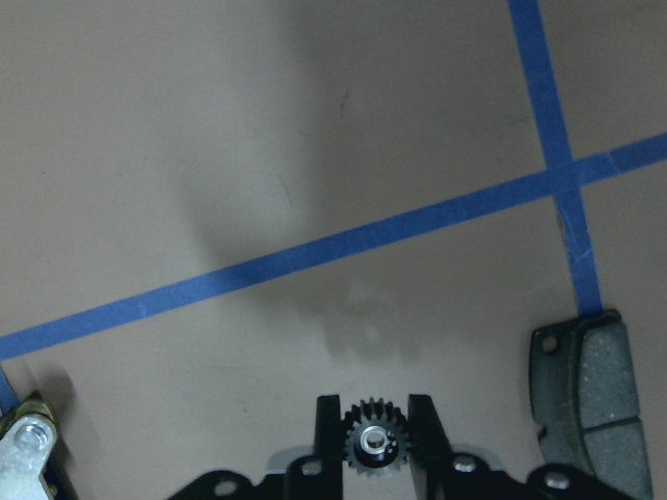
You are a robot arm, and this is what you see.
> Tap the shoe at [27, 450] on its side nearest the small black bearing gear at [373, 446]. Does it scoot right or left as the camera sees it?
left
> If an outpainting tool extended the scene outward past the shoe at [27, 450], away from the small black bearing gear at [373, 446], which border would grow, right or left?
left
